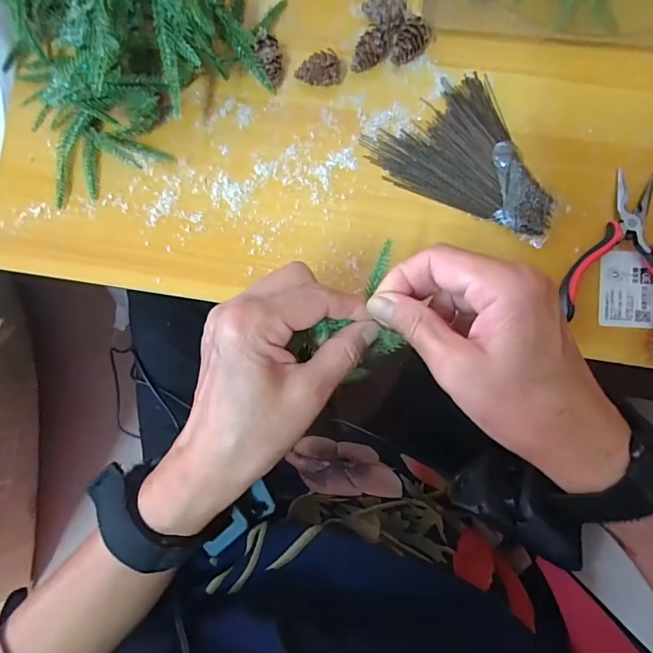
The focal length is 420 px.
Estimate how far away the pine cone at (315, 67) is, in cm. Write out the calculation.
Opposite edges: (294, 72), (342, 72)
Actual size ≈ 3.8 cm
Apparent size = 342 − 294 = 48 px
Distance = focal length × actual size ÷ apparent size = 420 × 3.8 ÷ 48 = 33.2 cm
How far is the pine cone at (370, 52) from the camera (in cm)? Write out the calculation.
Opposite edges: (374, 26), (359, 72)
Actual size ≈ 3.9 cm
Apparent size = √((374 − 359)² + (72 − 26)²) = 48 px
Distance = focal length × actual size ÷ apparent size = 420 × 3.9 ÷ 48 = 34.1 cm
